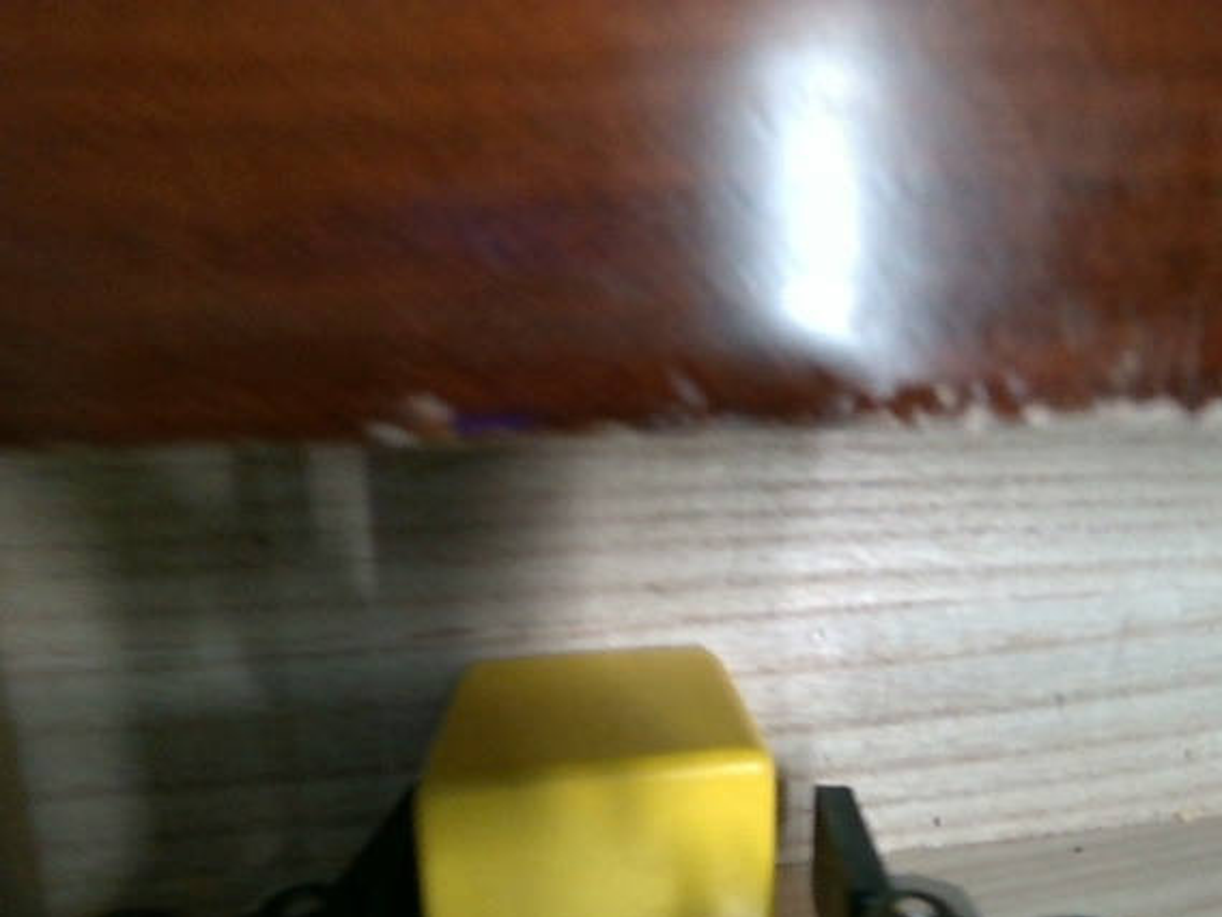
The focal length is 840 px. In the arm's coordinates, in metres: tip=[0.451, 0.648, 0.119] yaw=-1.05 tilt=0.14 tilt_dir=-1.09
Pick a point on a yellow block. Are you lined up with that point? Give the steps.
Yellow block: at (594, 806)
Where the gripper would land: (638, 823)
Gap right in the picture ≈ -0.010 m
Gap up in the picture ≈ 0.025 m
Picture right, in the arm's axes = (cos(yaw), sin(yaw)) = (cos(-1.05), sin(-1.05)) = (0.498, -0.867)
Picture up, in the arm's axes = (-sin(yaw), cos(yaw)) = (0.867, 0.498)
Move = gap right * picture right + gap up * picture up = -0.010 * (0.498, -0.867) + 0.025 * (0.867, 0.498) = (0.017, 0.021) m
Goal = tip + move = (0.451, 0.648) + (0.017, 0.021) = (0.468, 0.669) m
Length of the move = sqrt(0.017^2 + 0.021^2) = 0.027 m
Lined up (within 0.02 m)? 0.027 >= 0.02, so no
